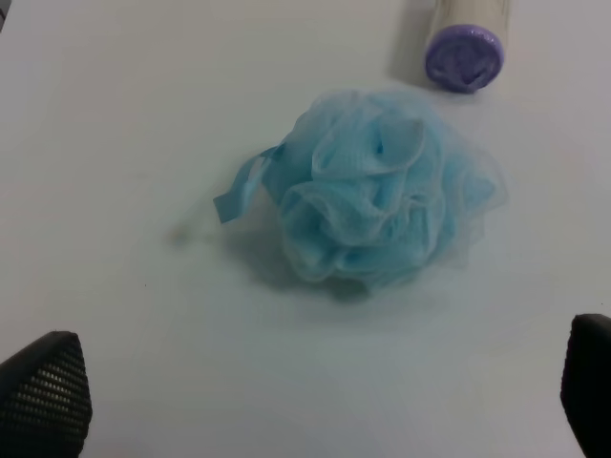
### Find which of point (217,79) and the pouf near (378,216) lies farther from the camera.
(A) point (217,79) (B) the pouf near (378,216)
A

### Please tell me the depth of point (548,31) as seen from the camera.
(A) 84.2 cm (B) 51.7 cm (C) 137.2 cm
B

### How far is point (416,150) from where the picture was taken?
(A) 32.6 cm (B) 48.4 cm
A

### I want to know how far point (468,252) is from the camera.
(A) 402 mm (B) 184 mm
A

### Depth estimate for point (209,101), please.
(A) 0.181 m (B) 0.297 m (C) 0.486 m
C

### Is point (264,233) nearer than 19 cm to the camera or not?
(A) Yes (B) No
B

